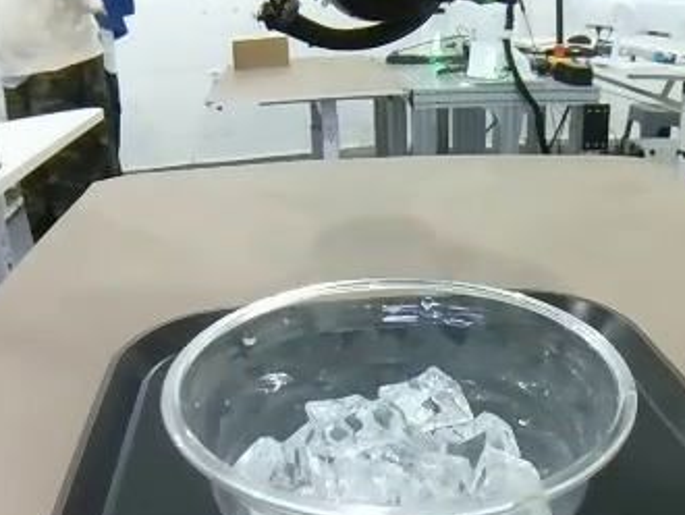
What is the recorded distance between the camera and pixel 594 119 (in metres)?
2.10

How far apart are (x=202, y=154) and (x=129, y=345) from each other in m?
3.42

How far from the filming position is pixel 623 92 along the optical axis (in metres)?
2.23

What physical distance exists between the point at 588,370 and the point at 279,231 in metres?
0.40

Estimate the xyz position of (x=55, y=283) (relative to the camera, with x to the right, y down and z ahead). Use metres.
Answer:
(-0.190, 0.012, 0.473)

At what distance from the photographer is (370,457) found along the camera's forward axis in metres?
0.16

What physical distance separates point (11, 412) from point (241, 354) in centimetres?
22.3

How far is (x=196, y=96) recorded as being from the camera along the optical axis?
354.4 centimetres

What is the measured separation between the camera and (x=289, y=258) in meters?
0.49

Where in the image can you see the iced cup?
(395, 495)

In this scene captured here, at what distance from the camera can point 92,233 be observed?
22.30 inches

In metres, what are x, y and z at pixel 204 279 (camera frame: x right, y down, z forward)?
(-0.087, 0.012, 0.465)

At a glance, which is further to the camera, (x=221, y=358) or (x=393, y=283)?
(x=393, y=283)

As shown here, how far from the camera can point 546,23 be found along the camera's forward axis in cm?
287.7

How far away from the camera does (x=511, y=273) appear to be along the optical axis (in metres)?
0.46

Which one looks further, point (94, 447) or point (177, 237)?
point (177, 237)

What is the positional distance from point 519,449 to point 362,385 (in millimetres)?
40

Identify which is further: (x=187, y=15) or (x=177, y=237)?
(x=187, y=15)
